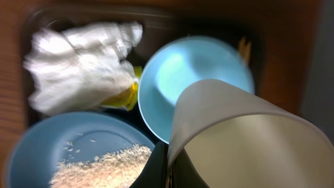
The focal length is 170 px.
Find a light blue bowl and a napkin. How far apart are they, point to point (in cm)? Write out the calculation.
Light blue bowl: at (193, 78), depth ≈ 19.7 cm
Napkin: at (79, 62), depth ≈ 19.4 cm
Gap in the image plane ≈ 13.3 cm
Depth gap = 19.7 - 19.4 = 0.3 cm
Distance = √(gap in the image plane² + depth gap²) = √(13.3² + 0.3²) = 13.3 cm
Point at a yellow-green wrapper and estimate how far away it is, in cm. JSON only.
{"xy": [122, 96], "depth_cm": 20.7}
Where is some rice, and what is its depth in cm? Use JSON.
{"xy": [99, 167], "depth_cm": 24.3}
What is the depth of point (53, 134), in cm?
21.6
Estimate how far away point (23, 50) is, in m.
0.22
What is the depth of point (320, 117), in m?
0.21
